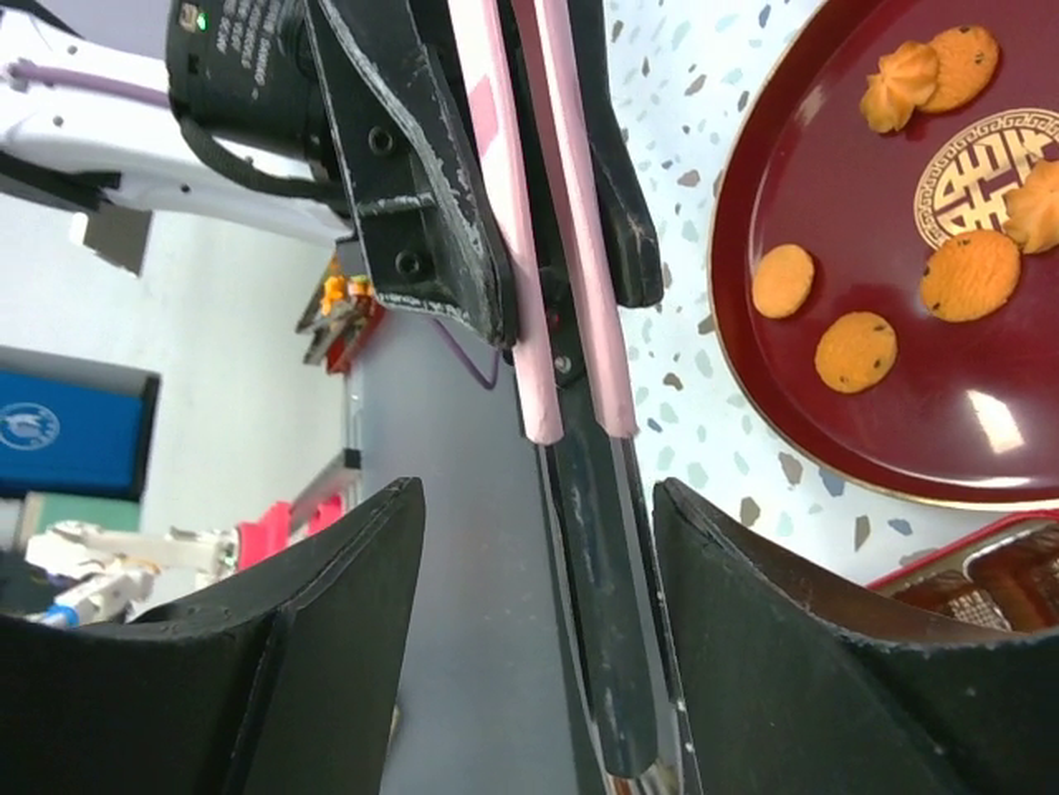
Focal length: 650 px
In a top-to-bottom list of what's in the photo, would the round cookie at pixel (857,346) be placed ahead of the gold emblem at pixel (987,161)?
no
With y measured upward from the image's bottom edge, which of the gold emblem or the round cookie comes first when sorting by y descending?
the gold emblem
